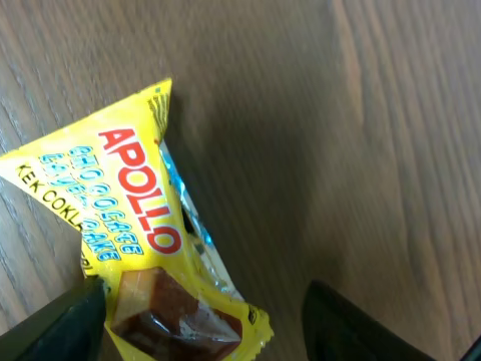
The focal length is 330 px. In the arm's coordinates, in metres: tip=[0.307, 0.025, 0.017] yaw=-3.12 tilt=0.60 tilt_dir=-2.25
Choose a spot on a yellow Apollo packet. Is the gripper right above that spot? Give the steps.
Yellow Apollo packet: pixel (95, 169)
Where the gripper would land: (198, 296)
Gap right in the image ≈ -0.028 m
Gap up in the image ≈ 0.037 m
Image right, in the arm's axes = (cos(yaw), sin(yaw)) = (cos(-3.12), sin(-3.12)) = (-1.000, -0.022)
Image up, in the arm's axes = (-sin(yaw), cos(yaw)) = (0.022, -1.000)
Move = gap right * image right + gap up * image up = -0.028 * (-1.000, -0.022) + 0.037 * (0.022, -1.000) = (0.029, -0.036) m
Goal = tip + move = (0.307, 0.025) + (0.029, -0.036) = (0.336, -0.011) m
Distance to move = sqrt(0.029^2 + (-0.036)^2) = 0.046 m
Lined up (within 0.02 m)? 0.046 >= 0.02, so no
